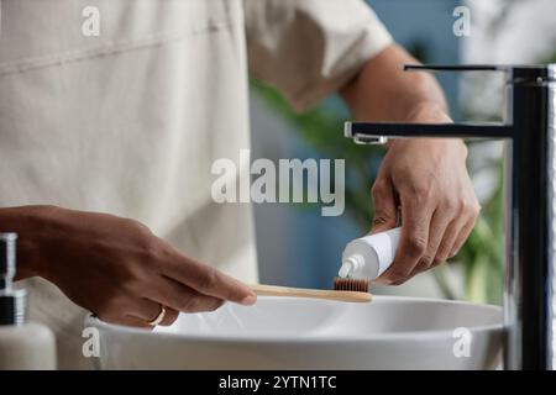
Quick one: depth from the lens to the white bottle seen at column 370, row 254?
1.28 meters
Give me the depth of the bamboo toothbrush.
1.28 meters
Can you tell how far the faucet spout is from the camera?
1.17 meters
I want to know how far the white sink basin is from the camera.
1.11 meters
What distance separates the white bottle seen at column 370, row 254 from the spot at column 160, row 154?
0.41 meters
